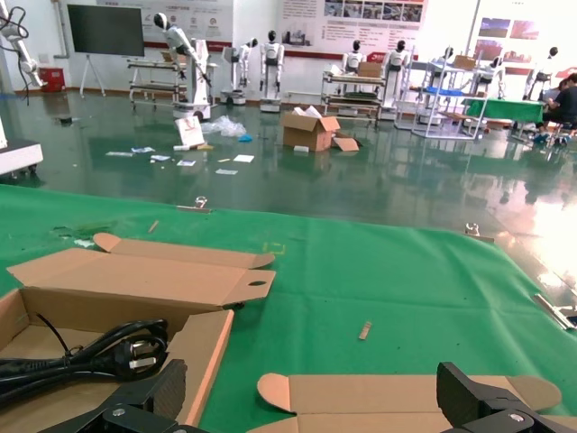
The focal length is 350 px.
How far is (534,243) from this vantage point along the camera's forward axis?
2354 millimetres

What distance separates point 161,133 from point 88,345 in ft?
14.310

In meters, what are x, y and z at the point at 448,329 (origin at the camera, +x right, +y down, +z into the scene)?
(0.208, 0.146, 0.461)

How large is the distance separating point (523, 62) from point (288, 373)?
625.8 centimetres

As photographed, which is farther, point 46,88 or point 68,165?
point 46,88

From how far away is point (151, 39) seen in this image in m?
5.620

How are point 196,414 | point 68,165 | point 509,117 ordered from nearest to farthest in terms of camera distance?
point 196,414, point 68,165, point 509,117

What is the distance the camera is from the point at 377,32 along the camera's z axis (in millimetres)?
5345

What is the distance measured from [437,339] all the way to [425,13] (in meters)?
5.892

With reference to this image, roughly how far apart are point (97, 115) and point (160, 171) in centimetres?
241.6

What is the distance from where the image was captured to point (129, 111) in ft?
17.207

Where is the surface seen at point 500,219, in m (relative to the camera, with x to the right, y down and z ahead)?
(1.618, 0.006, 2.695)

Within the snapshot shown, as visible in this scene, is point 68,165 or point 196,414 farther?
point 68,165

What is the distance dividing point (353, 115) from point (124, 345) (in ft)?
18.732

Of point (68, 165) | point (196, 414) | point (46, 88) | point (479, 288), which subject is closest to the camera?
point (196, 414)

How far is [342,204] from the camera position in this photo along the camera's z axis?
281.5 cm

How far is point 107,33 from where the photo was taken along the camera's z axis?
5542 millimetres

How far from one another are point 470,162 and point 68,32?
625.9 centimetres

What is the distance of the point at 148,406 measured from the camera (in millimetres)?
119

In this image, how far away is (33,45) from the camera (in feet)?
17.548

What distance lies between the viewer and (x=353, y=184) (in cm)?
321.6

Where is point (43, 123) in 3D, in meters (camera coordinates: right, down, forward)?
(-3.038, -1.179, 4.301)

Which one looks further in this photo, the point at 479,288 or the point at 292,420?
the point at 479,288
